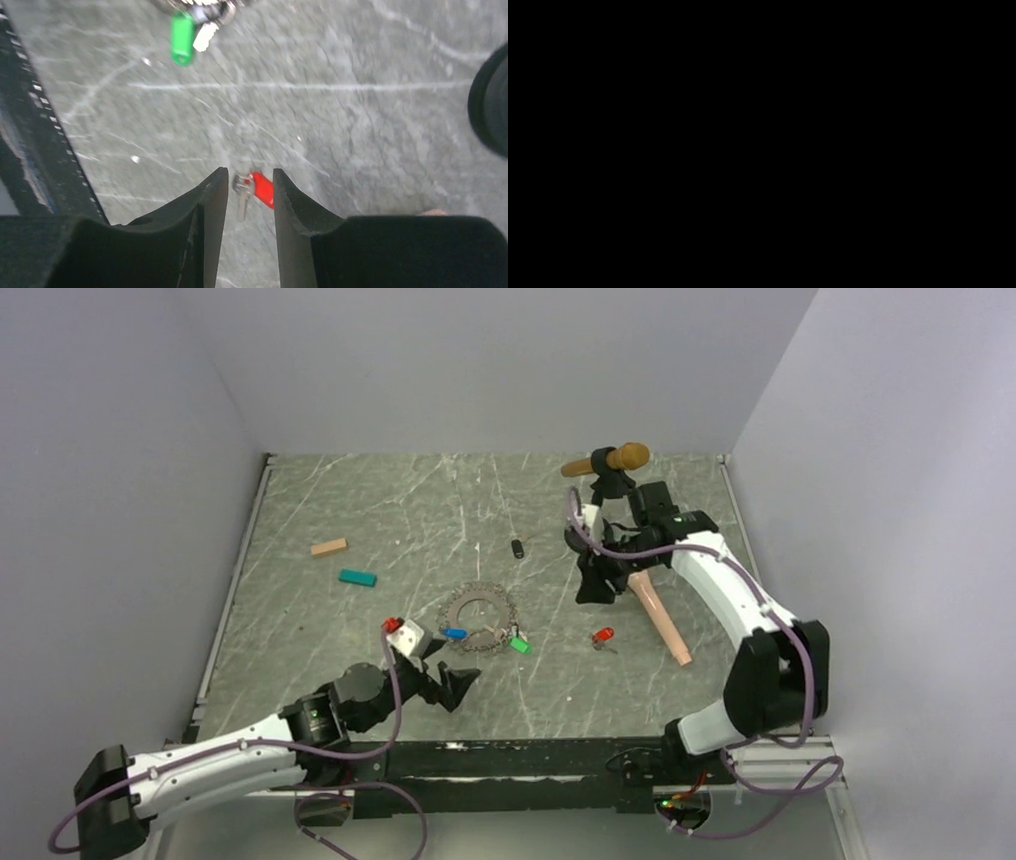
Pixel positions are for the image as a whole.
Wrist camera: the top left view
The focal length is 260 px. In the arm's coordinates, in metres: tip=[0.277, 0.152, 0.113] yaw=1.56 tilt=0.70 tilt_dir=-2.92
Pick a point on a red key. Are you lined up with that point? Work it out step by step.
Red key: pixel (258, 189)
Where the gripper would land if it went straight down: (274, 140)
Gap right in the picture ≈ -0.015 m
Gap up in the picture ≈ -0.051 m
Picture right, in the arm's axes = (cos(yaw), sin(yaw)) = (cos(1.56), sin(1.56)) = (0.011, 1.000)
Picture up, in the arm's axes = (-sin(yaw), cos(yaw)) = (-1.000, 0.011)
Move = gap right × picture right + gap up × picture up = -0.015 × (0.011, 1.000) + (-0.051) × (-1.000, 0.011) = (0.051, -0.016) m
Goal = tip + move = (0.277, 0.152) + (0.051, -0.016) = (0.328, 0.136) m
Length of the move = √(0.051² + (-0.016)²) = 0.053 m
Lined up (within 0.02 m)? 0.053 ≥ 0.02, so no
